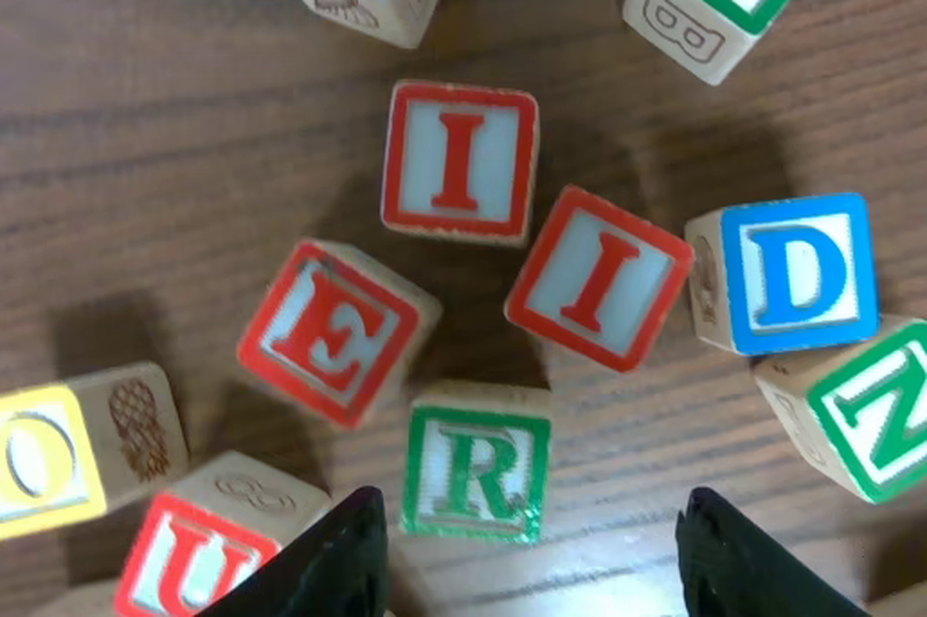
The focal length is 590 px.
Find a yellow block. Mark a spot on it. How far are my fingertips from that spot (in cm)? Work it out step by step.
Where the fingertips would meet: at (522, 522), depth ≈ 9.5 cm
Yellow block: at (17, 432), depth ≈ 12.3 cm
Ahead = object depth - fingertip depth = 12.3 - 9.5 = 2.8 cm
Right of the fingertips ≈ -10.8 cm
Down from the fingertips ≈ -0.9 cm
Total distance = sqrt(ahead^2 + right^2 + down^2) = sqrt(2.8^2 + (-10.8)^2 + (-0.9)^2) = 11.2 cm
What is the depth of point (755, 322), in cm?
11.8
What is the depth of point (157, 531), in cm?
12.4
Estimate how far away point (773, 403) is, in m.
0.146
